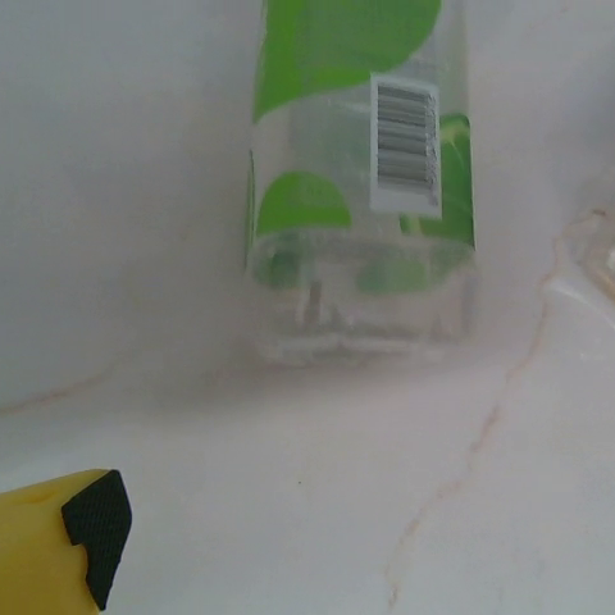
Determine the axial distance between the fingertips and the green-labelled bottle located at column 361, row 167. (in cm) around 4.2 cm
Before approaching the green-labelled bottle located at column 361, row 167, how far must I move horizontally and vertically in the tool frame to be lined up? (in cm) left: 0.3 cm; up: 5.2 cm
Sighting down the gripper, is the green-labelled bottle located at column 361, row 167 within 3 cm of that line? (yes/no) no
